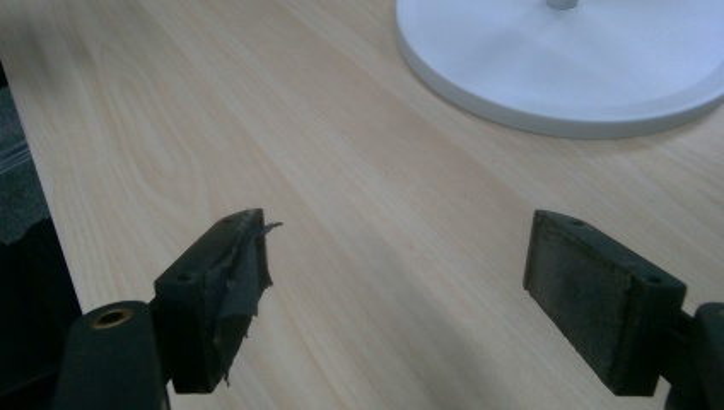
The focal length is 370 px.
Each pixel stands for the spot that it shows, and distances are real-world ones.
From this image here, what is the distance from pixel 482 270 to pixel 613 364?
9.0cm

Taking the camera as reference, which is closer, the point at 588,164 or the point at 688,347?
the point at 688,347

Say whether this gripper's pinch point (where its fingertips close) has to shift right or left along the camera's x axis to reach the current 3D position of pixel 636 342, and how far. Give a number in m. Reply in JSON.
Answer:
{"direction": "right", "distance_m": 0.042}

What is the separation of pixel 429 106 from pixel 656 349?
6.54 inches

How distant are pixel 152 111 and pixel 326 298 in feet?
0.545

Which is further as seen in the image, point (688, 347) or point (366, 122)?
point (366, 122)

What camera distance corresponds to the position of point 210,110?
0.226m

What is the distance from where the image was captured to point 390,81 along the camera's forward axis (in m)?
0.223

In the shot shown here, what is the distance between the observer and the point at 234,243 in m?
0.081

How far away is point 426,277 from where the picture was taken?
0.162m

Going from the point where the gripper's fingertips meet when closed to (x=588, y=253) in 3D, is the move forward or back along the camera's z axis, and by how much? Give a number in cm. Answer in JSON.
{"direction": "back", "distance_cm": 3.5}

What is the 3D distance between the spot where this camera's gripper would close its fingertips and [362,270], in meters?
0.058

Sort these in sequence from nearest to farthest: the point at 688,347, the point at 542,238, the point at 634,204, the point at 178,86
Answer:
the point at 688,347 < the point at 542,238 < the point at 634,204 < the point at 178,86

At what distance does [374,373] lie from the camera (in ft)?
0.474

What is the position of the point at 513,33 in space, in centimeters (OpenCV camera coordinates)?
(9.2, -10.4, 22.2)

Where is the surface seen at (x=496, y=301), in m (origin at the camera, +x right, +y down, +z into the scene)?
(0.056, 0.040, 0.154)

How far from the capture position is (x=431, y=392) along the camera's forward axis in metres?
0.139

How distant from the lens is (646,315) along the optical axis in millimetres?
66

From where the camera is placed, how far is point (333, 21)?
25.8 cm

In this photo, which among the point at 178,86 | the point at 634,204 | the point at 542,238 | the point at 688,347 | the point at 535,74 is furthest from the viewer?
the point at 178,86

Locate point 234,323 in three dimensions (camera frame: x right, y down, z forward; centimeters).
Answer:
(-2.6, 2.5, 7.8)

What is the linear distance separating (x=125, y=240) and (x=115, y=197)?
0.030 metres

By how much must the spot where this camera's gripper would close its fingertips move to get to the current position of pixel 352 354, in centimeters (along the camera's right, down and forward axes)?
(-1.2, 5.1, 3.6)

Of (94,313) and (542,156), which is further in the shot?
(542,156)

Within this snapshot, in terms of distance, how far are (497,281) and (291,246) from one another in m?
0.094

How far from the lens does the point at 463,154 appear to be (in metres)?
0.192

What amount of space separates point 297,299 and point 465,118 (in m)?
0.130
